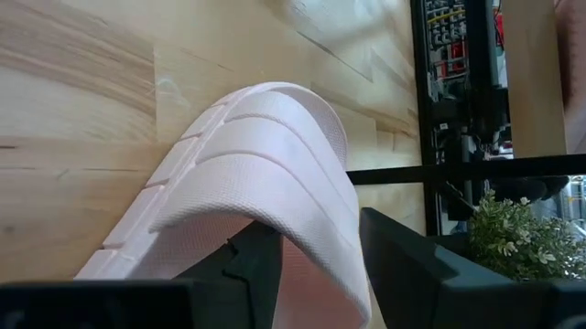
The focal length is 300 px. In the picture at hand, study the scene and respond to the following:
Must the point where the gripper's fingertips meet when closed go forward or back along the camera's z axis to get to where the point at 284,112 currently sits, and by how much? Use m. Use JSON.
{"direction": "forward", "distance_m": 0.023}

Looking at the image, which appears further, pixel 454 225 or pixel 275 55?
pixel 454 225

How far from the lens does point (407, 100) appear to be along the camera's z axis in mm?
513

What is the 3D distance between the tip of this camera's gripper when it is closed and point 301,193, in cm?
1.3

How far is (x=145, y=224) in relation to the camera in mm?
96

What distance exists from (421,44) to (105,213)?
644 mm

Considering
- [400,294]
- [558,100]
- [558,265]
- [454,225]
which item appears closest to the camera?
[400,294]

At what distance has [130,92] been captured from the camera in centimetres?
11.2

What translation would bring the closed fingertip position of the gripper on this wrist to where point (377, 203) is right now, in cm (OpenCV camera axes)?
(8.9, 2.4, 24.7)

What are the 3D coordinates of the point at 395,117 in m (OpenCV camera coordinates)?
(0.146, -0.074, 0.435)

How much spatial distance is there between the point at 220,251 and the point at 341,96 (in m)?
0.23

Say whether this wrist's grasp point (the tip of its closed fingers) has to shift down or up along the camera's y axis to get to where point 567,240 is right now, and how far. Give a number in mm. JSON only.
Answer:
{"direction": "down", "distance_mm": 74}

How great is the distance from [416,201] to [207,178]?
19.65 inches

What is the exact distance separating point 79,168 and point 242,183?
5.4 centimetres

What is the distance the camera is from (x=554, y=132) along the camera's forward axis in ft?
0.54

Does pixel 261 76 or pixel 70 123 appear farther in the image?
pixel 261 76

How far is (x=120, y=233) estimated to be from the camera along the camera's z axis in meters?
0.10

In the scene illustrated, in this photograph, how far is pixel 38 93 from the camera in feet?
0.29

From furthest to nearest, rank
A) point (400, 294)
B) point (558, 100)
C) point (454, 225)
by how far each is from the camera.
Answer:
point (454, 225), point (558, 100), point (400, 294)

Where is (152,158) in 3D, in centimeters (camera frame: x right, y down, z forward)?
(-5.7, -0.4, 11.8)

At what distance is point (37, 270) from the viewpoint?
0.282 ft

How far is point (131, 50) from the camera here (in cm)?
11.3

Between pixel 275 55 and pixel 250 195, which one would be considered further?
pixel 275 55

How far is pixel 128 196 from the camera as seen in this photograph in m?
0.11

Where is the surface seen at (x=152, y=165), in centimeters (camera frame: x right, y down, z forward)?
(-5.7, -0.1, 11.8)

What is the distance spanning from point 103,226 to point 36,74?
52 millimetres

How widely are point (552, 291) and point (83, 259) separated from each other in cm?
11.8
